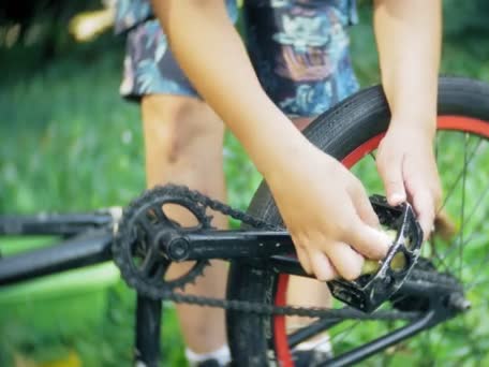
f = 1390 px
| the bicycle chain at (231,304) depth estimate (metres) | 1.6 |
